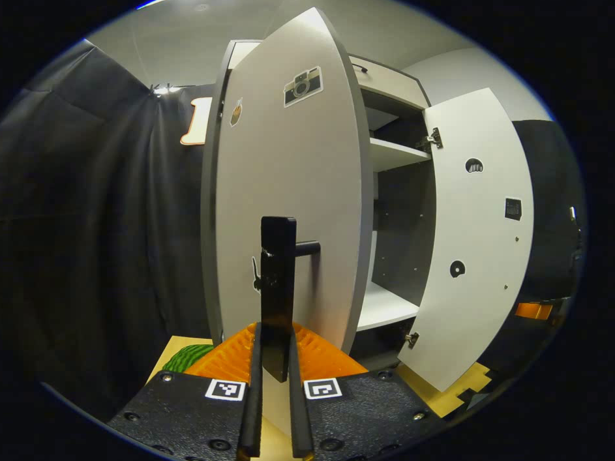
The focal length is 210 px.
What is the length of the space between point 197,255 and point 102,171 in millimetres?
527

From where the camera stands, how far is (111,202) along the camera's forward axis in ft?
1.45

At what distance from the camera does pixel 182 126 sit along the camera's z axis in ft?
2.27

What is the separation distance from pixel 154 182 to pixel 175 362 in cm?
76.3

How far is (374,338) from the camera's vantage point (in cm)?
57.9

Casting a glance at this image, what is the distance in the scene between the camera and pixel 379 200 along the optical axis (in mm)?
673

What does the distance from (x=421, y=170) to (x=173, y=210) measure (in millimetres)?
869

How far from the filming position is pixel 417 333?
17.23 inches

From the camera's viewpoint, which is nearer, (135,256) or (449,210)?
(449,210)

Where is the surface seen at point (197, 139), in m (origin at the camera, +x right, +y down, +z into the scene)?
(-0.438, -0.437, 0.704)

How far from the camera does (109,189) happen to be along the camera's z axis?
0.43 m

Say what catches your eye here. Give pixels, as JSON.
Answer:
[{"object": "handle", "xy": [277, 289]}]

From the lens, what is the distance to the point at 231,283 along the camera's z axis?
9.79 inches

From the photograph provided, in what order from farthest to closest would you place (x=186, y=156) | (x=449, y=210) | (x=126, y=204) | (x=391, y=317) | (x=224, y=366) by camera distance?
(x=186, y=156) → (x=126, y=204) → (x=391, y=317) → (x=449, y=210) → (x=224, y=366)

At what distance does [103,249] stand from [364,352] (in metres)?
0.87

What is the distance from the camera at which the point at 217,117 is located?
26.0cm

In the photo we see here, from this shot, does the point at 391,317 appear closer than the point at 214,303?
No

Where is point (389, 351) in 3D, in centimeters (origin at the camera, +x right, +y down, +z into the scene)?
(27.0, 41.2, 50.3)
